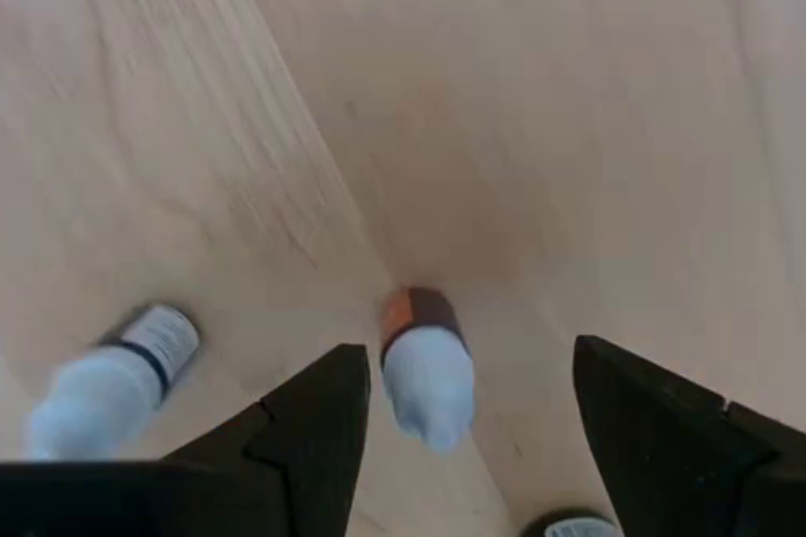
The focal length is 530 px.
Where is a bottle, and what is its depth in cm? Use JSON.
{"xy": [109, 390], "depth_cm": 10.4}
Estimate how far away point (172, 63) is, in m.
0.113
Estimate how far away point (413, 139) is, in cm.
12.4
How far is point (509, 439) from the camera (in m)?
0.154
